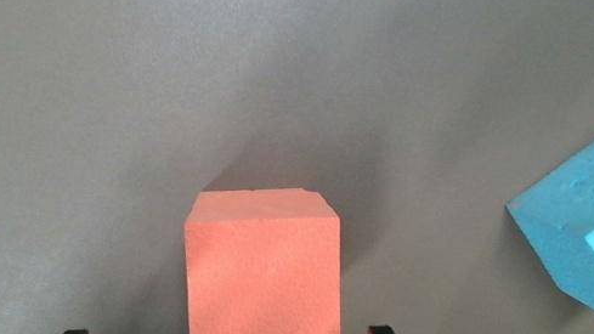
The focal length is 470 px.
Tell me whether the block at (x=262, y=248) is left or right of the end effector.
right

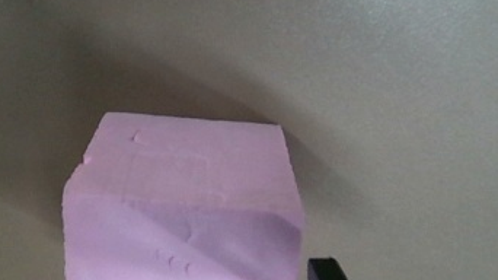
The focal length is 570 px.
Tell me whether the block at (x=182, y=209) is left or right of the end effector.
right

